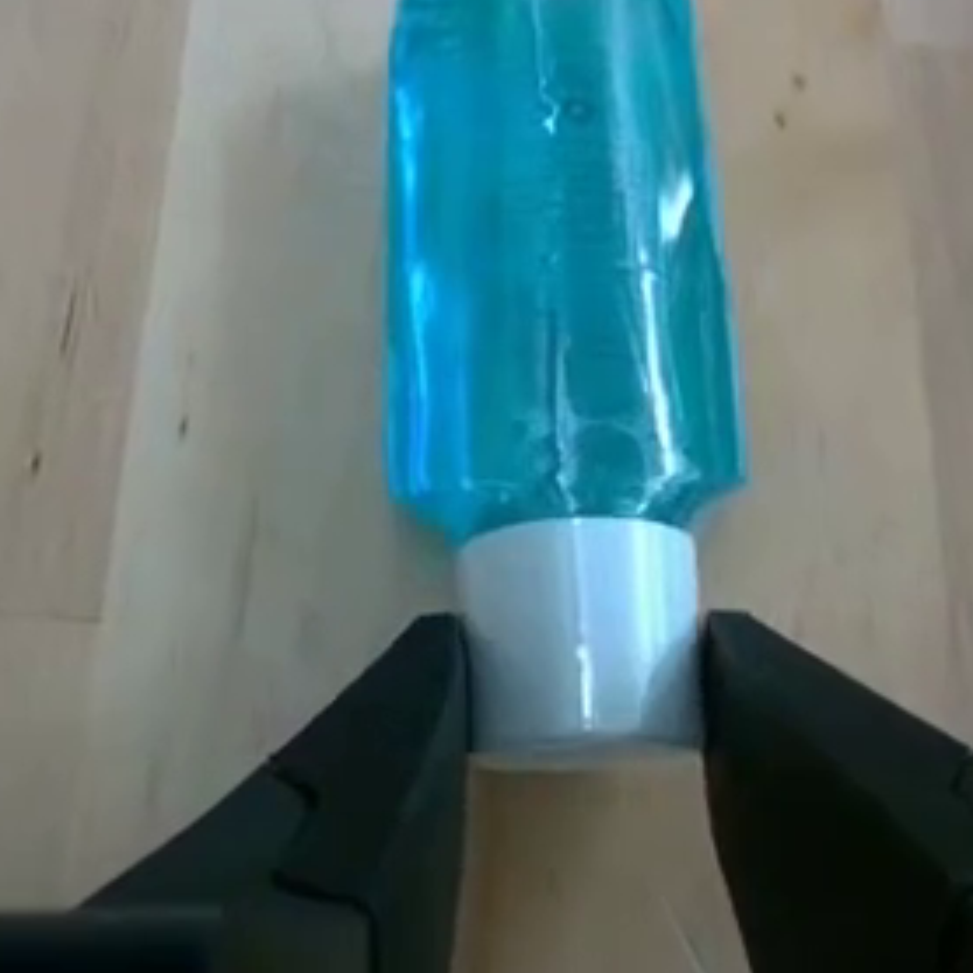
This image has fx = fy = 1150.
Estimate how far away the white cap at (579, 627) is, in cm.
9.5
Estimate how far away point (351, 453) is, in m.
0.12
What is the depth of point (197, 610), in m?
0.12
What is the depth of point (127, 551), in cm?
12.0
